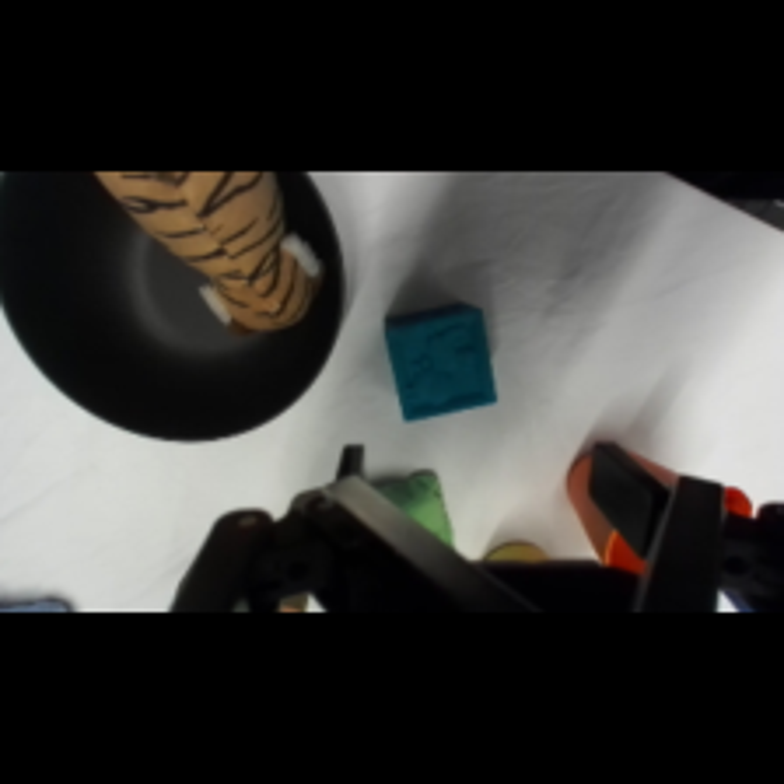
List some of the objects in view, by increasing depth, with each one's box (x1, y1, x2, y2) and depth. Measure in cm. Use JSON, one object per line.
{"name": "tiger plush toy", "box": [94, 172, 322, 332], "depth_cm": 18.8}
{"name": "blue object", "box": [385, 304, 497, 420], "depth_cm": 24.3}
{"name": "black bowl", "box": [0, 172, 343, 441], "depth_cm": 26.3}
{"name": "green block", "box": [378, 472, 455, 546], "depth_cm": 29.2}
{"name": "yellow round object", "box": [486, 542, 550, 564], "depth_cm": 32.2}

